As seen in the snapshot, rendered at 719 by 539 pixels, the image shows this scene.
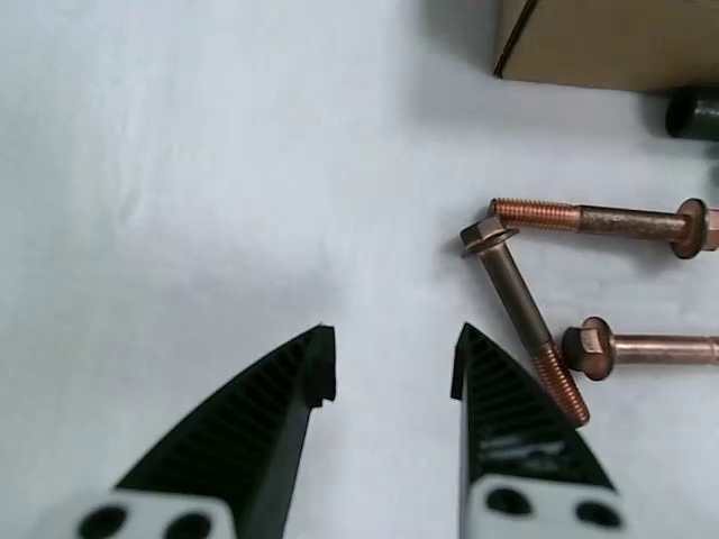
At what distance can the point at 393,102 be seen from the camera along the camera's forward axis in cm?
19.3

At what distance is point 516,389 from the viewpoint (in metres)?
0.106

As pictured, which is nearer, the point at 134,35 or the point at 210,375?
the point at 210,375

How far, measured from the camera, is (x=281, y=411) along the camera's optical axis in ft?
0.331

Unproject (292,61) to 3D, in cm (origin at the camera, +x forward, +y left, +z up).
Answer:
(19.7, 2.6, 8.0)

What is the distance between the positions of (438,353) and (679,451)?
0.085 meters

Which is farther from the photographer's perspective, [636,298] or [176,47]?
[176,47]

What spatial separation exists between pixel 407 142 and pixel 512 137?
3.9 centimetres

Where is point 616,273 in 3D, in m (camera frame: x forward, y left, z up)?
(0.179, -0.090, -0.002)

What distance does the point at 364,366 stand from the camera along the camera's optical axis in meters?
0.175

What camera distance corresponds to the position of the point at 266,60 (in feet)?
0.646

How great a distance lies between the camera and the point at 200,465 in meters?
0.086

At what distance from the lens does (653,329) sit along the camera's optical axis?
0.175 m

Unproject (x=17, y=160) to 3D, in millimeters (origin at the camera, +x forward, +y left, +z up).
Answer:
(191, 129, 41)

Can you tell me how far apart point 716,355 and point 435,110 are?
0.127 metres

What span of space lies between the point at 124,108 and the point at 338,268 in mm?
103

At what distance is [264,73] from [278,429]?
0.147 metres

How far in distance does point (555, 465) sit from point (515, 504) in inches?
0.46

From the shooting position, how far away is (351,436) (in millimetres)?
171

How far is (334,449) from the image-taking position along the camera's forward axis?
0.558 feet
